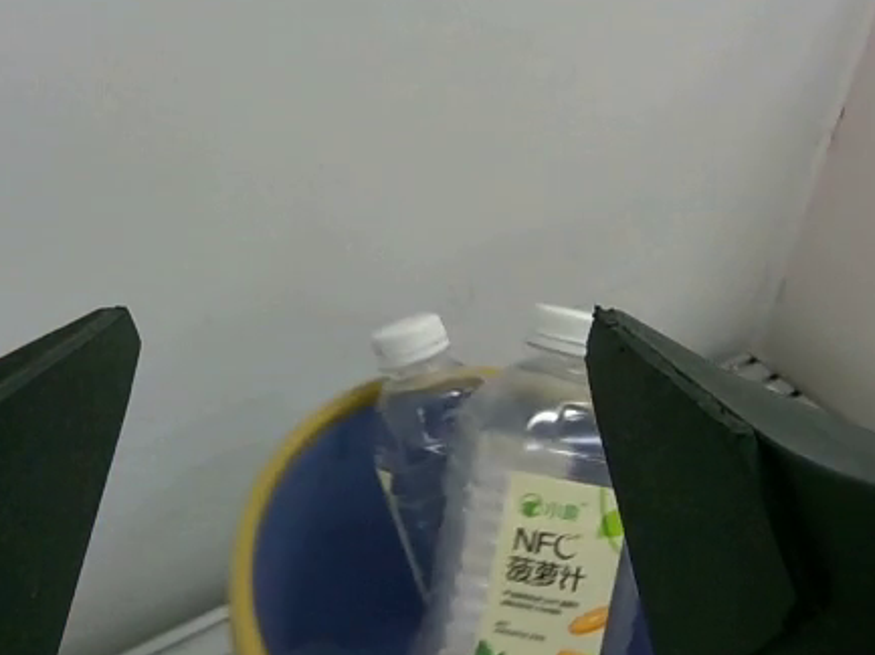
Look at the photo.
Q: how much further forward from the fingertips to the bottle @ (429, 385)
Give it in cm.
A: 12.2 centimetres
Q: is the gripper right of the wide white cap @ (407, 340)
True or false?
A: false
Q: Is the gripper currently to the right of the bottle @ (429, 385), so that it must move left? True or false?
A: false
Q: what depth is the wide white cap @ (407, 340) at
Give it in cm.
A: 42.5 centimetres
